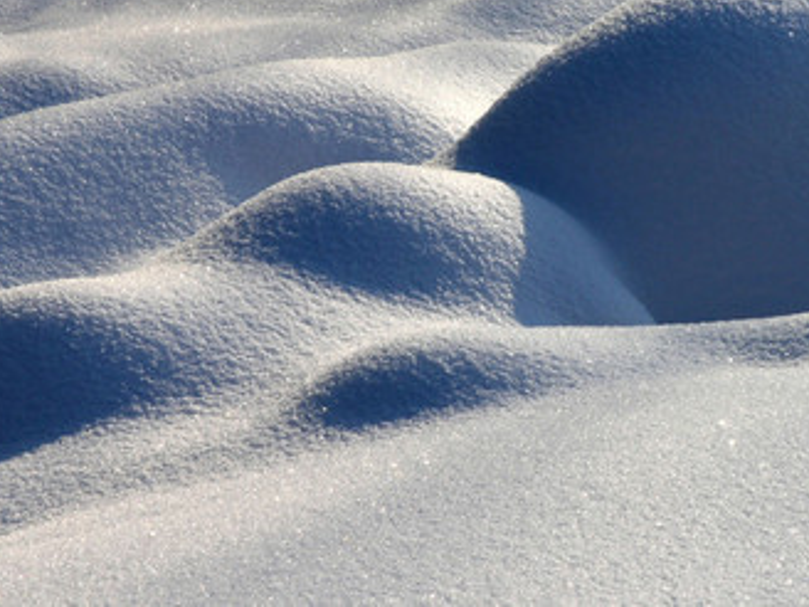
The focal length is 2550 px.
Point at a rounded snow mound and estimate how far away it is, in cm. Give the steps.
Pixel: (430, 243)
Edge pixels: (203, 233), (637, 302)
Size in the image = √((637 - 203)² + (302 - 233)²) = 439 px
True size ≈ 80.0 cm
Depth = focal length · true size / size in the image = 2550 · 80.0 / 439 = 464.7 cm
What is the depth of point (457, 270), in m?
4.604
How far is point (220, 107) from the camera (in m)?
5.530
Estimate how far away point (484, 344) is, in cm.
421.9
